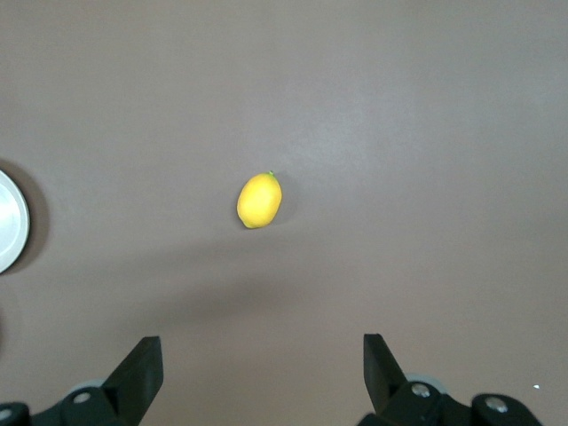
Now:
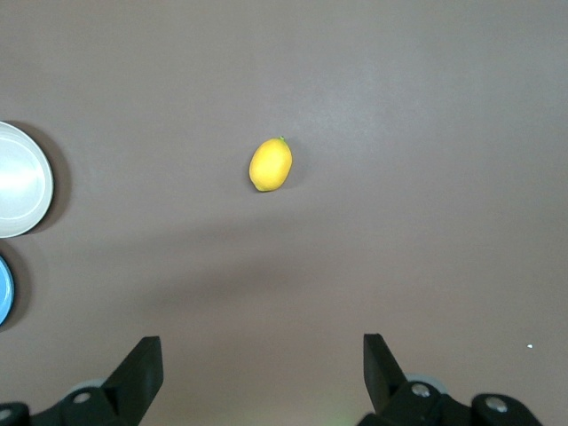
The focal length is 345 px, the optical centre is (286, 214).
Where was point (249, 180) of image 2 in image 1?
[237, 217]
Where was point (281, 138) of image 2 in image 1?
[270, 172]
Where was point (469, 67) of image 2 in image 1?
[459, 100]
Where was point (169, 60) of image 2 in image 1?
[153, 94]
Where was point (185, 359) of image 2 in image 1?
[170, 408]
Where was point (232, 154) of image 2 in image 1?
[220, 190]
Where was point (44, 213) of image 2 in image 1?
[19, 253]
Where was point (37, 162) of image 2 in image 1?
[12, 199]
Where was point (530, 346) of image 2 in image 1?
[536, 386]
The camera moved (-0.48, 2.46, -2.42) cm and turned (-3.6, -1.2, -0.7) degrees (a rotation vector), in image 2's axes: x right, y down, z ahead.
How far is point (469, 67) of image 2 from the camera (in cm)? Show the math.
Same point in image 1: (459, 100)
Lens distortion: small
With the camera's turn undone = (459, 100) rotated by (3.6, 1.2, 0.7) degrees = (474, 76)
Shift in y = 76 - 67 = 9 px, too small to triangulate
Estimated depth ≈ 54.8 cm
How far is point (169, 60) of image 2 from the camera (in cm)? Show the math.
Same point in image 1: (153, 94)
Lens distortion: small
With the camera's turn undone = (153, 94) rotated by (3.6, 1.2, 0.7) degrees = (160, 69)
Shift in x = 160 - 169 = -9 px, too small to triangulate
Estimated depth ≈ 55.4 cm
